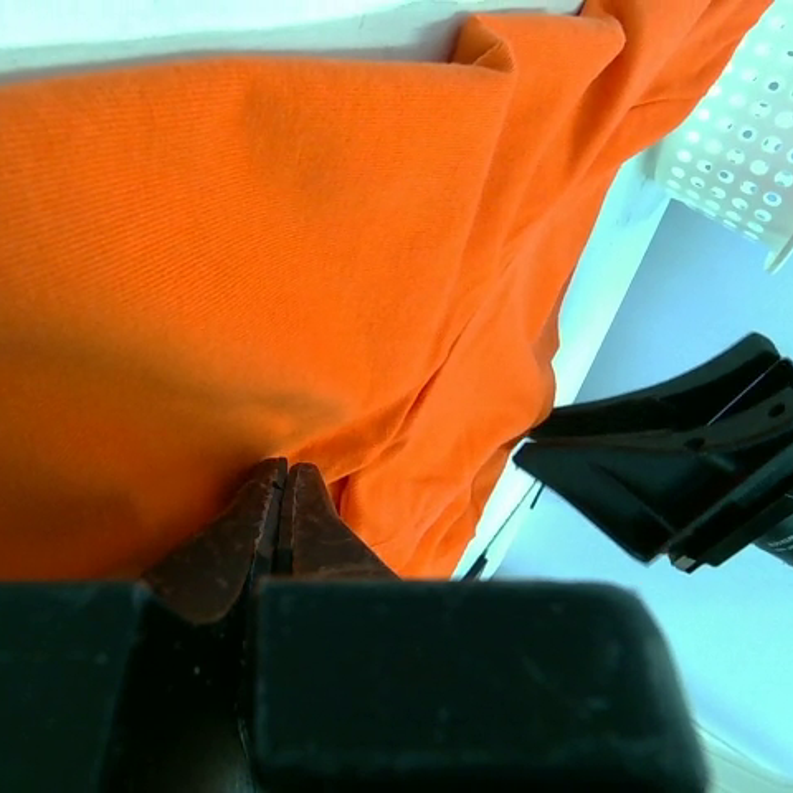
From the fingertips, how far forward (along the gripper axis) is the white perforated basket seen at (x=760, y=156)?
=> about 22.7 centimetres
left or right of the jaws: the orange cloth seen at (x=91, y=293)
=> left
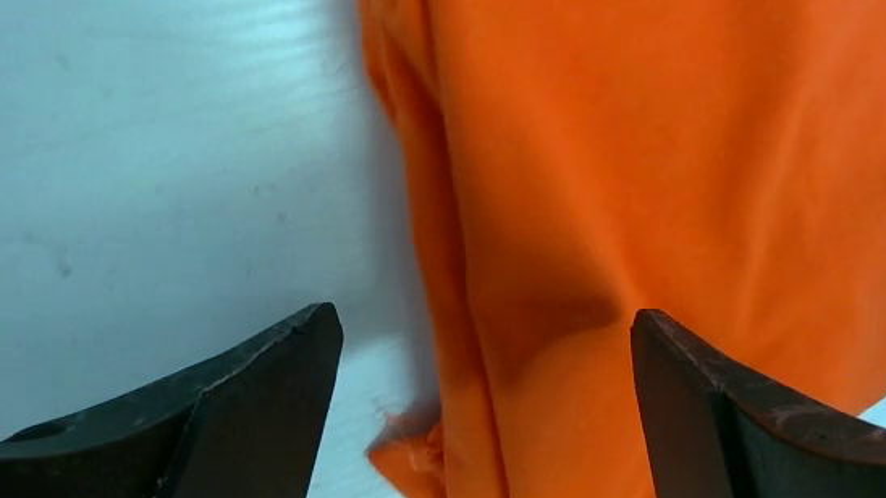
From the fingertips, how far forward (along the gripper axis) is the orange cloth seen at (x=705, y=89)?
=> about 6.2 centimetres
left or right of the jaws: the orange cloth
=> right
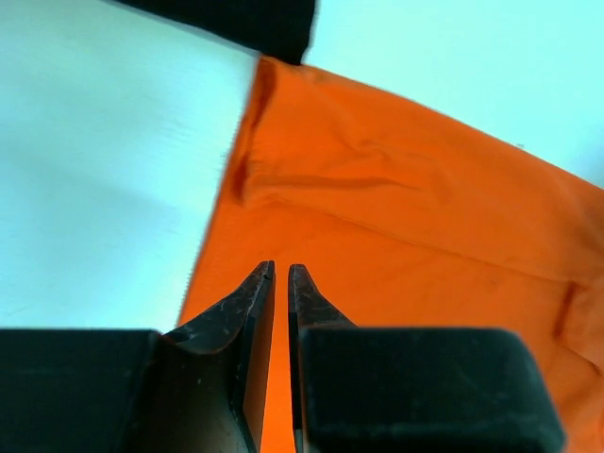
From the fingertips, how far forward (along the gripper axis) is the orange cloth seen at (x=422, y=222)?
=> about 12.1 centimetres
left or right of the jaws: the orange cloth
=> right
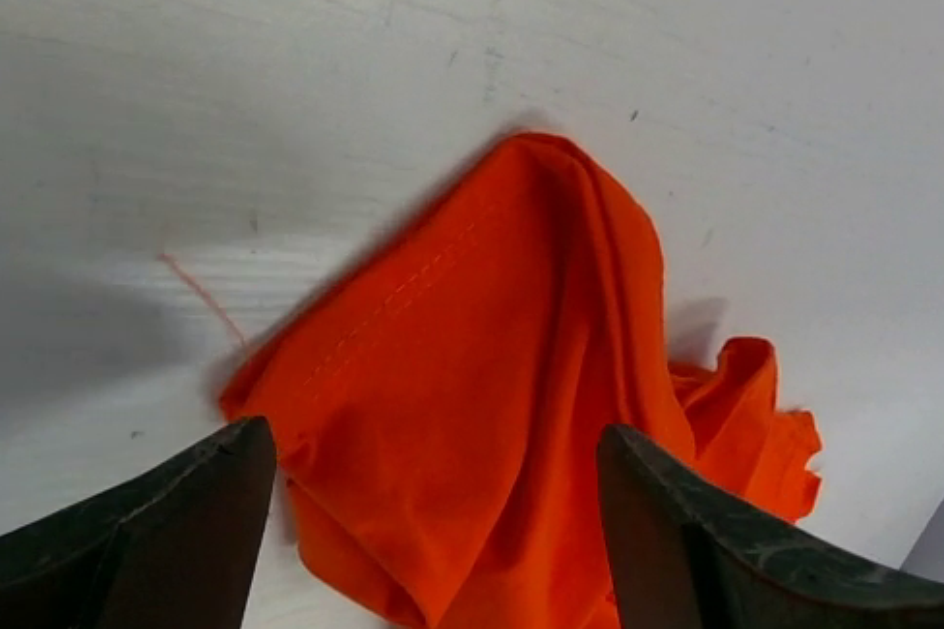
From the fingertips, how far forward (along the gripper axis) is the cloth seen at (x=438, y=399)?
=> about 3.2 centimetres
